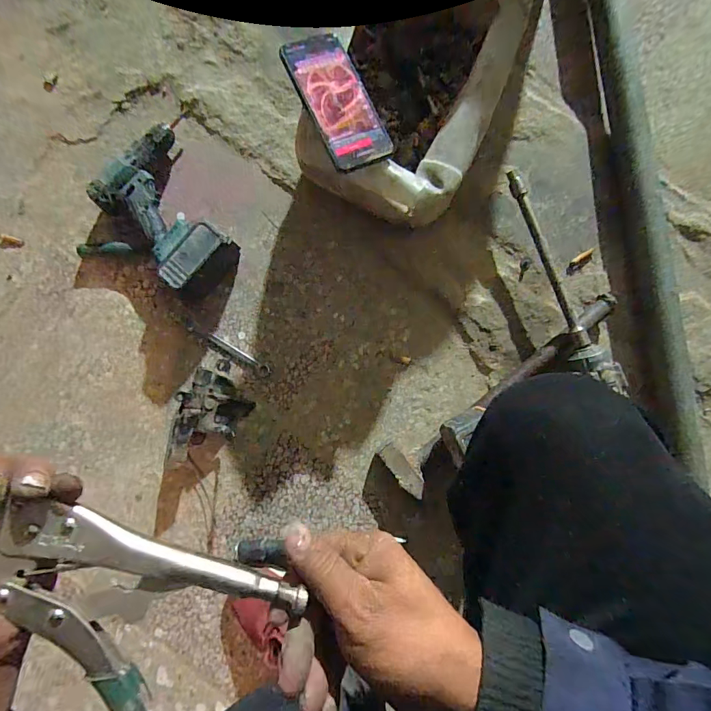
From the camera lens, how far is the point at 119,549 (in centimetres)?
23.4

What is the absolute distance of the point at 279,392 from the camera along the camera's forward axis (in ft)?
2.117

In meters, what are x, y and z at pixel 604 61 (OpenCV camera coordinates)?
(0.382, -0.452, 0.623)

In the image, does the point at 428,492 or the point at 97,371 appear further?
the point at 97,371

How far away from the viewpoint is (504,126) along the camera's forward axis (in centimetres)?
62.8

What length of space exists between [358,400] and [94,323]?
444 millimetres

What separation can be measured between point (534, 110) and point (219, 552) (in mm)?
854

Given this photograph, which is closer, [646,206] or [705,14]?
[646,206]

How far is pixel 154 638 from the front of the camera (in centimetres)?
64.7

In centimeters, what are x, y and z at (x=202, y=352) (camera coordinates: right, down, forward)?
(-24.7, -0.5, 65.0)

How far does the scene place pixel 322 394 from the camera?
25.41 inches

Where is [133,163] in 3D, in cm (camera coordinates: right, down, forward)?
(-33.1, -28.7, 60.5)

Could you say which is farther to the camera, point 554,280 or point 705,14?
point 705,14

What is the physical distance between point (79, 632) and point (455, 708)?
0.210 m

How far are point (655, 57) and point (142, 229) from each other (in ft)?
2.839

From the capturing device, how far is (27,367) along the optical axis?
660 millimetres

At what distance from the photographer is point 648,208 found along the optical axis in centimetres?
57.2

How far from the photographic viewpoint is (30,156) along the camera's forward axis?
25.56 inches

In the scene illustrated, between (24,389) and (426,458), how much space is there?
655 millimetres

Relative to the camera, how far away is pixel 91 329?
0.654m

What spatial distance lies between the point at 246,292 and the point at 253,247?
73 mm
